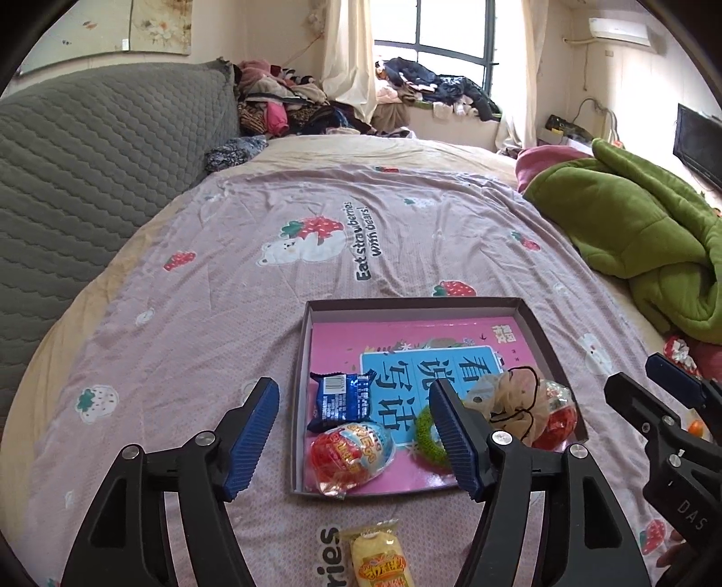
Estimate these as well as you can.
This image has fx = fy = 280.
1. I'd like to know which is nearer the camera: the surface at (500, 344) or the surface at (263, 248).
[A] the surface at (500, 344) [B] the surface at (263, 248)
A
2. How far is it from the surface at (190, 142) over to the surface at (263, 248)?
[A] 82 centimeters [B] 129 centimeters
A
3. Give me the range from the camera to the surface at (438, 531).
[A] 17 centimeters [B] 9 centimeters
A
4. Which one is less deep in the scene, the surface at (343, 326) or the surface at (511, 267)?
[A] the surface at (343, 326) [B] the surface at (511, 267)
A
5. Work out how far the surface at (343, 326) is from the surface at (321, 193).
[A] 22 centimeters [B] 42 centimeters
B
